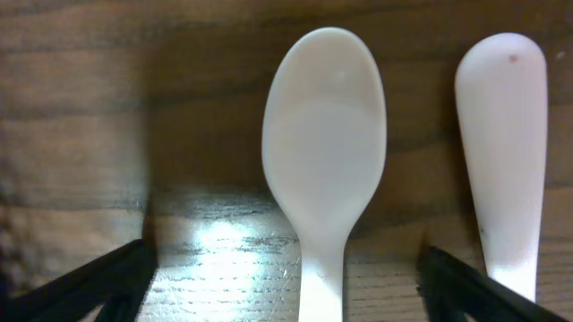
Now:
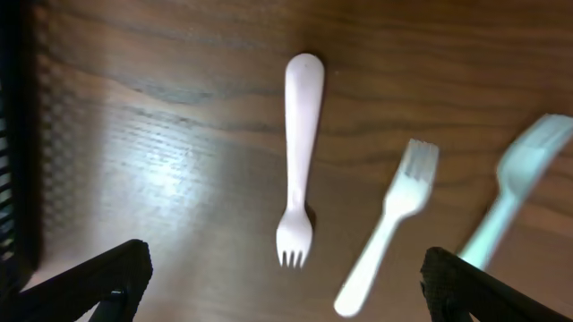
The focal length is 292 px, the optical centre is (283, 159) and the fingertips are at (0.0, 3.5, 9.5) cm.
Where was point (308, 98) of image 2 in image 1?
[527, 118]
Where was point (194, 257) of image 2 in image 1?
out of view
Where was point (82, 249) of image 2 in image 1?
out of view
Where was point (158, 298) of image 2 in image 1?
out of view
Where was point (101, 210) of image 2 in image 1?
out of view
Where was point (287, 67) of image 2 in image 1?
[461, 72]
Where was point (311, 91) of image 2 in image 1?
[532, 102]
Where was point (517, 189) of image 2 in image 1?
out of view
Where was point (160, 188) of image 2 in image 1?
out of view
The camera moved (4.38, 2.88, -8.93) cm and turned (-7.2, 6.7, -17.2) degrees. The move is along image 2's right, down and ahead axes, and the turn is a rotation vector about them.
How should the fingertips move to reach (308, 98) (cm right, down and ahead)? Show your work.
In image 1: (527, 118)
Lens distortion: small
Without the rotation = (527, 118) rotated by (7.2, -6.7, 17.2) degrees = (482, 150)
Shift in x = 482 − 308 = 174 px
Pixels from centre = 482 − 283 = 199 px
Depth = (focal length × move right − pixels from centre × move ahead) ÷ shift = (292 × 4.38 − 199 × (-8.93)) ÷ 174 = (1278.96 − (-1777.07)) ÷ 174 = 3056.03 ÷ 174 = 17.6 cm
Right of the camera = (x − centre x) × depth ÷ focal length = (308 − 283) × 17.6 ÷ 292 = 1.5 cm
Down from the camera = (y − centre y) × depth ÷ focal length = (98 − 159) × 17.6 ÷ 292 = -3.7 cm
From the fingertips = (right, down, depth) − fingertips = (1.5, -3.7, 17.6) − (0.0, 3.5, 9.5) = (1.5, -7.2, 8.1) cm
Between the fingers? no
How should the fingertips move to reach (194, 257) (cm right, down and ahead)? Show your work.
In image 1: out of view, so can't triangulate
Depth by eye ≈ 23.2 cm
Right of the camera = (x − centre x) × depth ÷ focal length = (194 − 283) × 23.2 ÷ 292 = -7.1 cm
Down from the camera = (y − centre y) × depth ÷ focal length = (257 − 159) × 23.2 ÷ 292 = 7.8 cm
From the fingertips = (right, down, depth) − fingertips = (-7.1, 7.8, 23.2) − (0.0, 3.5, 9.5) = (-7.1, 4.3, 13.7) cm
Between the fingers? no
